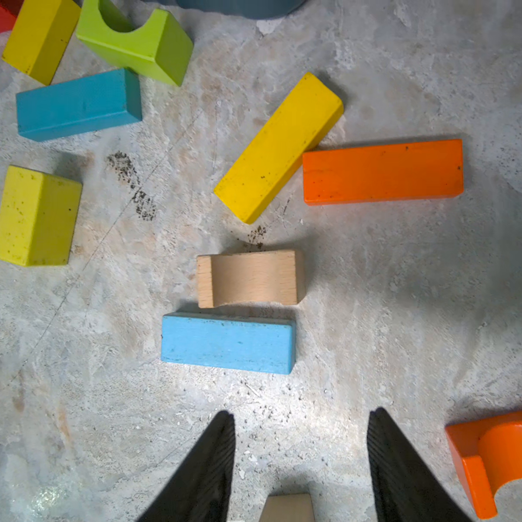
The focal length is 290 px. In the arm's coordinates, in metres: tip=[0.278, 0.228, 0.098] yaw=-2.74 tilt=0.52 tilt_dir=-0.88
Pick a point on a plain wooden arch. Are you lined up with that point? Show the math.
Plain wooden arch: pixel (251, 277)
Spot straight below the gripper: (316, 349)
Error right in the picture ≈ -0.040 m
Error up in the picture ≈ 0.043 m
Picture right, in the arm's axes = (cos(yaw), sin(yaw)) = (cos(-2.74), sin(-2.74)) = (-0.920, -0.391)
Picture up, in the arm's axes = (-sin(yaw), cos(yaw)) = (0.391, -0.920)
Move = error right × picture right + error up × picture up = -0.040 × (-0.920, -0.391) + 0.043 × (0.391, -0.920) = (0.054, -0.024) m
Goal = tip + move = (0.278, 0.228) + (0.054, -0.024) = (0.332, 0.204) m
Length of the move = √(0.054² + (-0.024)²) = 0.059 m
Lined up (within 0.02 m)? 0.059 ≥ 0.02, so no
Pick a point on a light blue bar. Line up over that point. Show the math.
Light blue bar: pixel (227, 344)
Spot straight below the gripper: (316, 349)
Error right in the picture ≈ -0.055 m
Error up in the picture ≈ 0.004 m
Picture right, in the arm's axes = (cos(yaw), sin(yaw)) = (cos(-2.74), sin(-2.74)) = (-0.920, -0.391)
Picture up, in the arm's axes = (-sin(yaw), cos(yaw)) = (0.391, -0.920)
Move = error right × picture right + error up × picture up = -0.055 × (-0.920, -0.391) + 0.004 × (0.391, -0.920) = (0.052, 0.018) m
Goal = tip + move = (0.278, 0.228) + (0.052, 0.018) = (0.330, 0.246) m
Length of the move = √(0.052² + 0.018²) = 0.055 m
Lined up to begin with (within 0.02 m)? 0.055 ≥ 0.02, so no
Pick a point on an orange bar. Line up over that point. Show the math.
Orange bar: pixel (381, 172)
Spot straight below the gripper: (316, 349)
Error right in the picture ≈ 0.039 m
Error up in the picture ≈ 0.101 m
Picture right, in the arm's axes = (cos(yaw), sin(yaw)) = (cos(-2.74), sin(-2.74)) = (-0.920, -0.391)
Picture up, in the arm's axes = (-sin(yaw), cos(yaw)) = (0.391, -0.920)
Move = error right × picture right + error up × picture up = 0.039 × (-0.920, -0.391) + 0.101 × (0.391, -0.920) = (0.004, -0.108) m
Goal = tip + move = (0.278, 0.228) + (0.004, -0.108) = (0.282, 0.120) m
Length of the move = √(0.004² + (-0.108)²) = 0.108 m
Lined up to begin with (within 0.02 m)? 0.108 ≥ 0.02, so no
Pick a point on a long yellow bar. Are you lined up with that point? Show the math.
Long yellow bar: pixel (279, 146)
Spot straight below the gripper: (316, 349)
Error right in the picture ≈ -0.023 m
Error up in the picture ≈ 0.118 m
Picture right, in the arm's axes = (cos(yaw), sin(yaw)) = (cos(-2.74), sin(-2.74)) = (-0.920, -0.391)
Picture up, in the arm's axes = (-sin(yaw), cos(yaw)) = (0.391, -0.920)
Move = error right × picture right + error up × picture up = -0.023 × (-0.920, -0.391) + 0.118 × (0.391, -0.920) = (0.067, -0.100) m
Goal = tip + move = (0.278, 0.228) + (0.067, -0.100) = (0.345, 0.128) m
Length of the move = √(0.067² + (-0.100)²) = 0.120 m
Lined up (within 0.02 m)? 0.120 ≥ 0.02, so no
